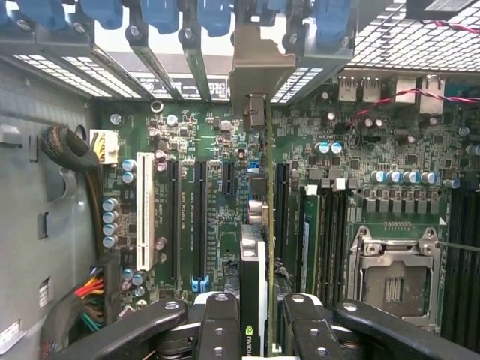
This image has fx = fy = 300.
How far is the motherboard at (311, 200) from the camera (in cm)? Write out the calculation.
Actual size ≈ 27.4 cm
Endpoints: (103, 185), (449, 210)
Apparent size = √((449 - 103)² + (210 - 185)²) = 347 px
Depth = focal length × actual size / apparent size = 300 × 27.4 / 347 = 23.7 cm
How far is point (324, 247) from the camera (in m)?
0.230
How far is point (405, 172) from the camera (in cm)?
23.2
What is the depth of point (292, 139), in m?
0.227
